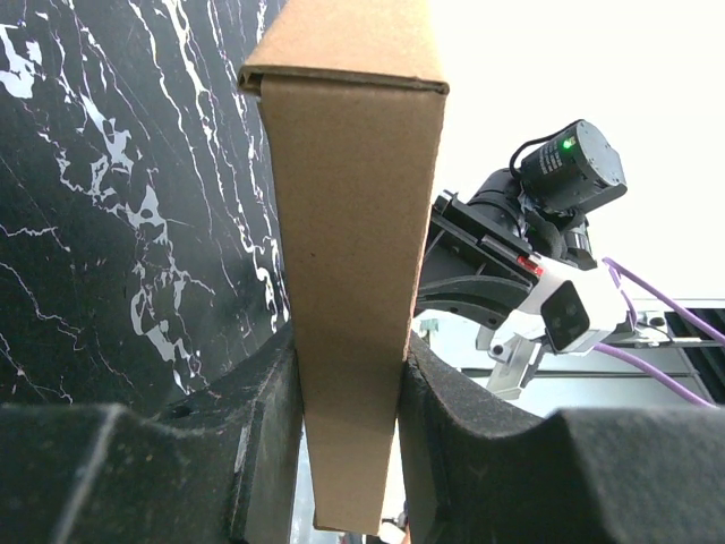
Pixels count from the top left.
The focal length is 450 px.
further back: the spot at x=50, y=169 or the spot at x=444, y=71: the spot at x=50, y=169
farther of the spot at x=340, y=416 and the spot at x=489, y=399: the spot at x=340, y=416
depth of the spot at x=28, y=78: 0.151 meters
viewer distance to the spot at x=529, y=71: 0.670 meters
depth of the spot at x=300, y=102: 0.068 meters
